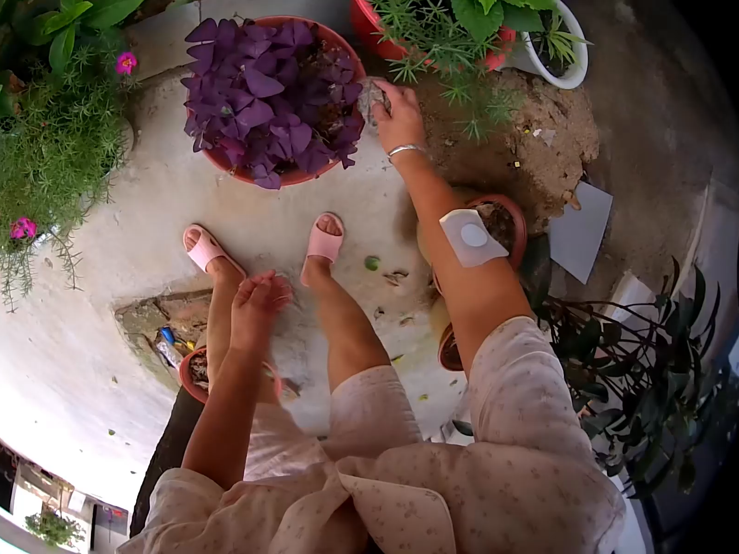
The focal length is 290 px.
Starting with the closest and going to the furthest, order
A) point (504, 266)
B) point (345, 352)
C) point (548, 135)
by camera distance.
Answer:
point (504, 266) < point (345, 352) < point (548, 135)

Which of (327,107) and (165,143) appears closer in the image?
(327,107)

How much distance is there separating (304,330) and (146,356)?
73.1 cm

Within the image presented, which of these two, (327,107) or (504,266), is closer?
(504,266)

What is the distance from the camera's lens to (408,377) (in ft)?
4.807

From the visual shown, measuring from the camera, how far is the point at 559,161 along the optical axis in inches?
26.80

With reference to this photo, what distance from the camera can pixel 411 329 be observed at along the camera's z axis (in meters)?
1.267

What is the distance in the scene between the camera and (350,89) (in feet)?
1.169

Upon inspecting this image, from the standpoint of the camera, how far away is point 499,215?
0.763m

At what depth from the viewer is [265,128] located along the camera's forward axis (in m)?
0.340

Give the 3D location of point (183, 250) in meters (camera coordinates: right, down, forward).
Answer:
(-0.583, -0.084, 0.757)

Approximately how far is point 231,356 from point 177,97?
69.2 centimetres

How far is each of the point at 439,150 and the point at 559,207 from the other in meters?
0.457

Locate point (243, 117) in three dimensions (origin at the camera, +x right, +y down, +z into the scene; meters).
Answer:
(-0.160, -0.213, 0.307)

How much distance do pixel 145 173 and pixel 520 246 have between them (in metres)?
1.149

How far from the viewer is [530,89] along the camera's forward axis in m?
0.569

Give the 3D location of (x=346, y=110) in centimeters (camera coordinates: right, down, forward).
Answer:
(-3.6, -32.6, 49.0)

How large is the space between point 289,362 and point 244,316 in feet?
2.573

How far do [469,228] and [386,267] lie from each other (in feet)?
2.389

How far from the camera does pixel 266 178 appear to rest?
0.437 metres

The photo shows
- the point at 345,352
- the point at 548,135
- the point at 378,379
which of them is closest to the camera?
the point at 378,379

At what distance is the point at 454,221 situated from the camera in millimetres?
296

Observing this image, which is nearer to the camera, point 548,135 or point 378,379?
point 378,379
